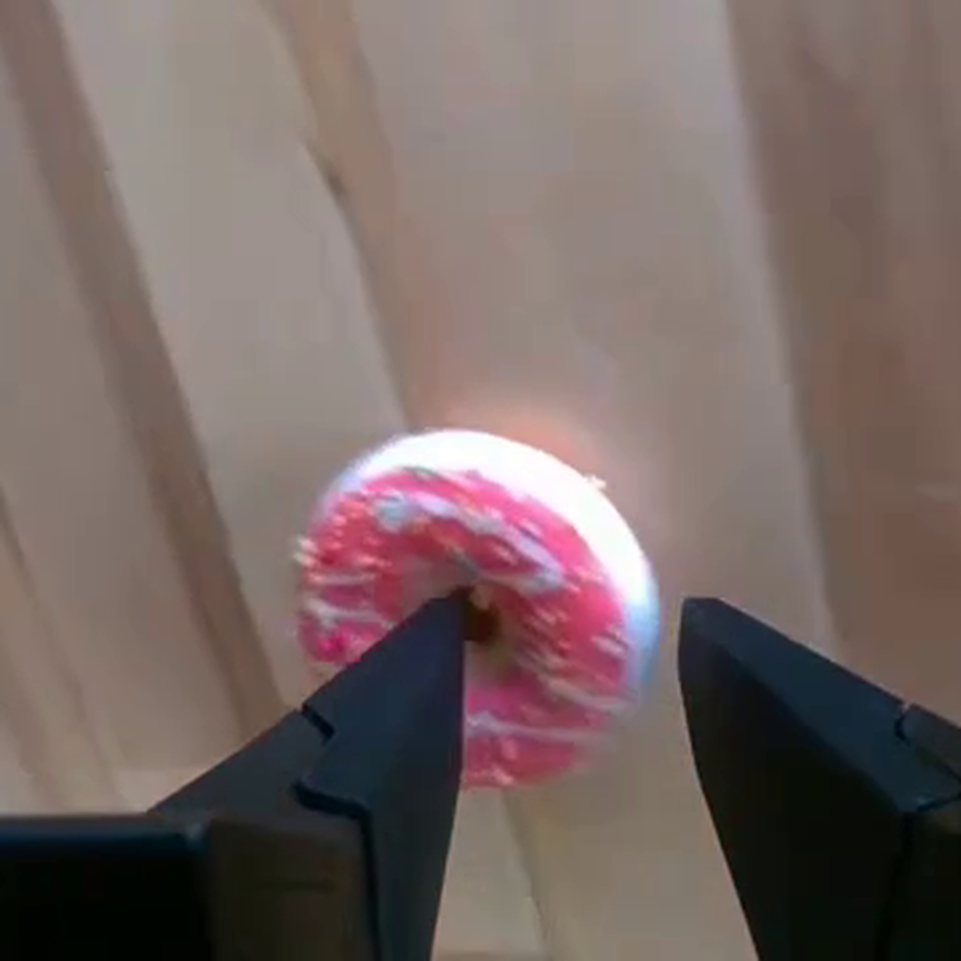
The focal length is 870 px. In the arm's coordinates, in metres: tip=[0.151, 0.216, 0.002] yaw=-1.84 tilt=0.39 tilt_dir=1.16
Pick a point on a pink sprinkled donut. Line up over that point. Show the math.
Pink sprinkled donut: at (487, 620)
Spot straight below the gripper: (587, 630)
Gap right in the picture ≈ -0.013 m
Gap up in the picture ≈ 0.001 m
Picture right, in the arm's axes = (cos(yaw), sin(yaw)) = (cos(-1.84), sin(-1.84)) = (-0.266, -0.964)
Picture up, in the arm's axes = (-sin(yaw), cos(yaw)) = (0.964, -0.266)
Move = gap right × picture right + gap up × picture up = -0.013 × (-0.266, -0.964) + 0.001 × (0.964, -0.266) = (0.004, 0.012) m
Target = tip + move = (0.151, 0.216) + (0.004, 0.012) = (0.155, 0.228) m
Length of the move = √(0.004² + 0.012²) = 0.013 m
Lined up before the move (within 0.02 m)? 0.013 < 0.02, so yes
